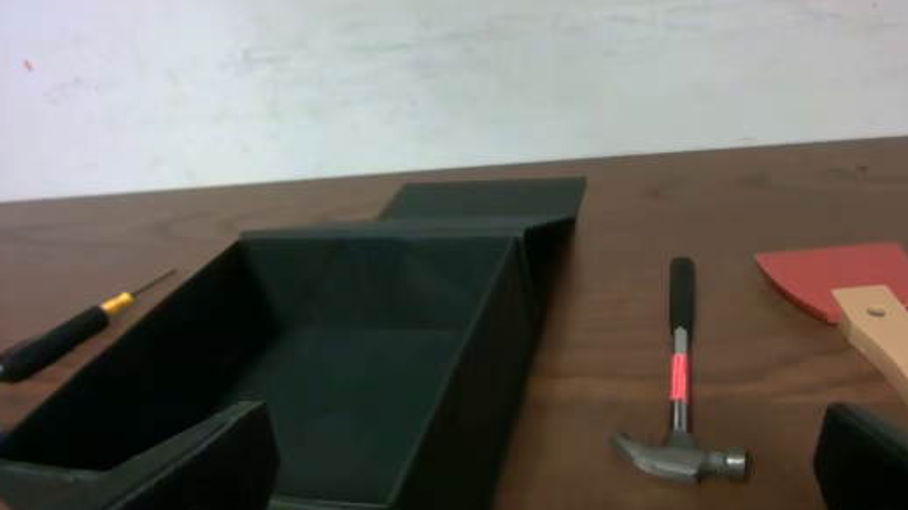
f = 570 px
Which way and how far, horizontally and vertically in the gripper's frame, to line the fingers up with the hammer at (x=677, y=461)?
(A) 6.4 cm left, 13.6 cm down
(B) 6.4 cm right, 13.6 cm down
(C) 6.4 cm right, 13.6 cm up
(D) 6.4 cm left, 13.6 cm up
B
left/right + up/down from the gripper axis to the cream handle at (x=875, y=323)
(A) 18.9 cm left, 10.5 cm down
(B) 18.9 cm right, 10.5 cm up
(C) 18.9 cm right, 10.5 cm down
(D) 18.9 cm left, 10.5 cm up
C
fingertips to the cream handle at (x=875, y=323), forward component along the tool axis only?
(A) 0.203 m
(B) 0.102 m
A
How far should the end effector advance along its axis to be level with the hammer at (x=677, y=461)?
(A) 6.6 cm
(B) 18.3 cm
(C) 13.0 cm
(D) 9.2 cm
C
